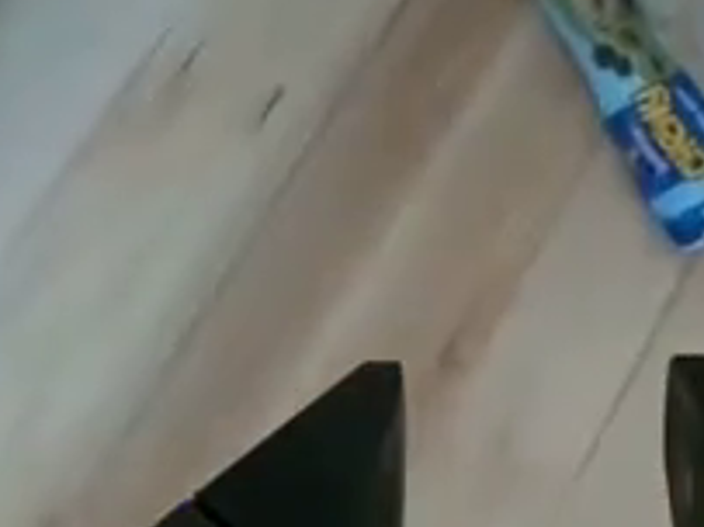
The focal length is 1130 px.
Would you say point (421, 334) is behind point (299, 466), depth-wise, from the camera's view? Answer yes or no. yes
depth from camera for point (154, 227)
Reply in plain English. Looks like 32.4cm.
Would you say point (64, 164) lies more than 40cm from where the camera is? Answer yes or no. no
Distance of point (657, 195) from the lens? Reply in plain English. About 35.1cm.
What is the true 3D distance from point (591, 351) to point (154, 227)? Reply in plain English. Best guess: 13.8cm.
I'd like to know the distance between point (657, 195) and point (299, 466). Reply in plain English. It comes to 29.0cm.
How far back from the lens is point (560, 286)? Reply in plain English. 34.8cm, roughly.
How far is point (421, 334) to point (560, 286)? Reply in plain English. That's roughly 4.8cm.
